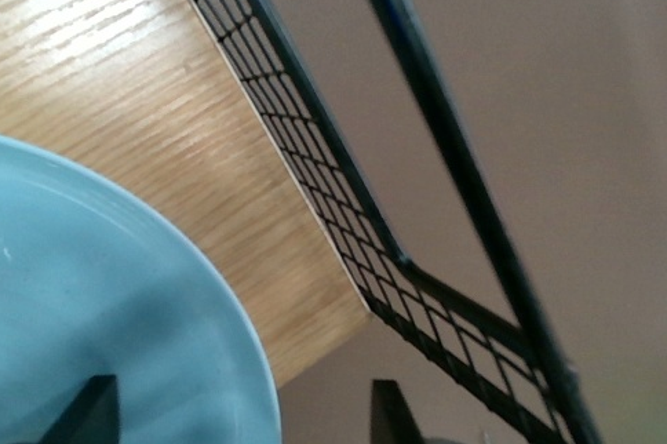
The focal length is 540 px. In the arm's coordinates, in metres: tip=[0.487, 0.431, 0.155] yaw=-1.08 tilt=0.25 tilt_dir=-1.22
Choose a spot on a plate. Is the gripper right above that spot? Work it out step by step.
Plate: at (6, 286)
Spot straight below the gripper: (249, 399)
Gap right in the image: about -0.062 m
Gap up in the image: about 0.045 m
Image right, in the arm's axes = (cos(yaw), sin(yaw)) = (cos(-1.08), sin(-1.08)) = (0.471, -0.882)
Image up, in the arm's axes = (-sin(yaw), cos(yaw)) = (0.882, 0.471)
Move = gap right * image right + gap up * image up = -0.062 * (0.471, -0.882) + 0.045 * (0.882, 0.471) = (0.010, 0.076) m
New position = tip + move = (0.487, 0.431) + (0.010, 0.076) = (0.497, 0.507) m
Distance to move = sqrt(0.010^2 + 0.076^2) = 0.077 m
Lined up (within 0.02 m)? 0.077 >= 0.02, so no
